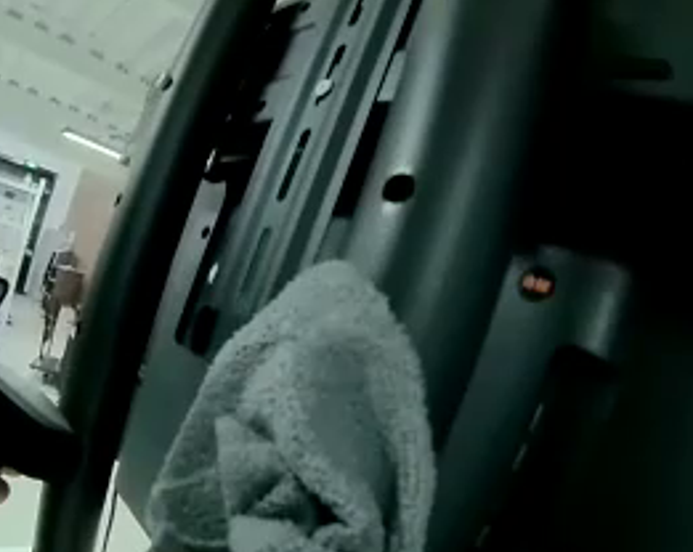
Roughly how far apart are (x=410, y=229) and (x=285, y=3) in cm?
28.7

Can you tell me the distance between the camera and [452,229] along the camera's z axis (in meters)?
0.123

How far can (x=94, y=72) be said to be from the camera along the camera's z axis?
9.595 ft

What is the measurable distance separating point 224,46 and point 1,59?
4512 millimetres

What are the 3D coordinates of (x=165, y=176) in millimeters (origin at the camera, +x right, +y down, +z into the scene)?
(-113, -68, 246)

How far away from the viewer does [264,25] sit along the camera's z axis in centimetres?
29.7

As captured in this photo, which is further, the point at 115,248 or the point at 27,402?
the point at 115,248

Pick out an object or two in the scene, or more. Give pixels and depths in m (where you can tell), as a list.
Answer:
- grey cloth (293, 471)
- mounting rail (426, 99): 0.137 m

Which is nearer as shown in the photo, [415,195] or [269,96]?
[415,195]

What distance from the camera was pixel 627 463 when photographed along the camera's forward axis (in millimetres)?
148

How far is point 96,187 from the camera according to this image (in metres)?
4.876

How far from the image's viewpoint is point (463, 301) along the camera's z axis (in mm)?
122

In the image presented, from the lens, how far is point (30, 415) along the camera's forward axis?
0.421 feet

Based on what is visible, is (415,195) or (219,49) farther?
(219,49)

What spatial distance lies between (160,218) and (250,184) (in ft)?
0.206

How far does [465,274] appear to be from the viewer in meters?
0.122

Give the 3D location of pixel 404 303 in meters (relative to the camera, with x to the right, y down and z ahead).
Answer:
(0.017, 0.008, 0.119)
